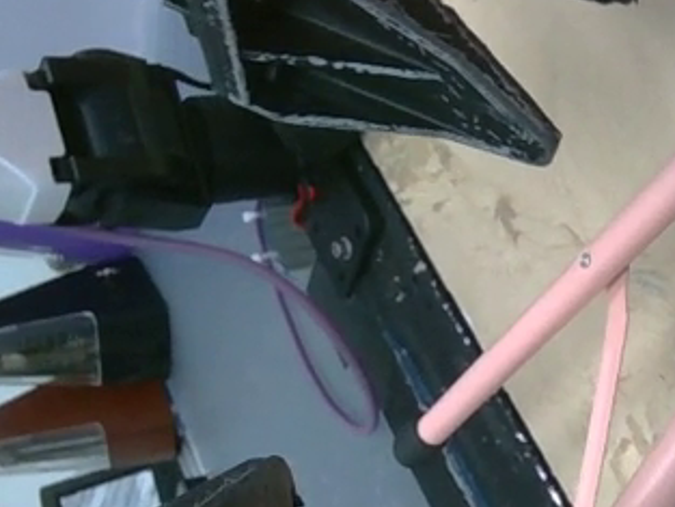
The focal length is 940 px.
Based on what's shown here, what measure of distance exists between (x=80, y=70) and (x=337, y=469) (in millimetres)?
294

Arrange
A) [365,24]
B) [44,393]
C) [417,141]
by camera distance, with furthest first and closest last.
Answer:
[44,393], [417,141], [365,24]

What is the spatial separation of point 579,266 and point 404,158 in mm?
234

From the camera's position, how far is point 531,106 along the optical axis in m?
0.229

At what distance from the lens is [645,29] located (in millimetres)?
327

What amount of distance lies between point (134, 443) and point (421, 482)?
53.4cm

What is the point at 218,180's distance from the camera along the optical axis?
56.2cm

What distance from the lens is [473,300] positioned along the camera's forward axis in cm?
46.3

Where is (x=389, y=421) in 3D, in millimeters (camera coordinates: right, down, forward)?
(31, 99, 554)

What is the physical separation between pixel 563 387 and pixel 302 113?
0.210 meters

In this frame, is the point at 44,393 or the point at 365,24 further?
the point at 44,393

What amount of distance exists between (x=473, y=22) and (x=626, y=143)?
11.2 centimetres

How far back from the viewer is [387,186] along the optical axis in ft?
1.731

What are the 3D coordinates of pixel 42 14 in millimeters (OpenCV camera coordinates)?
(-223, -185, 837)

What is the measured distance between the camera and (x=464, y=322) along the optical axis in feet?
1.555

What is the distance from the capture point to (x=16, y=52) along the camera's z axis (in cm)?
85.3

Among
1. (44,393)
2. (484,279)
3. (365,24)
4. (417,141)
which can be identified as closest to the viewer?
(365,24)

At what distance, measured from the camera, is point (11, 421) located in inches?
38.79

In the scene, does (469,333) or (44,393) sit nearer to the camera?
(469,333)

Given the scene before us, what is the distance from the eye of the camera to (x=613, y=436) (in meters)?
0.376

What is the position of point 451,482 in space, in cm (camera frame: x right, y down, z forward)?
(6.1, 12.3, 49.9)

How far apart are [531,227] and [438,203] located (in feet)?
0.262
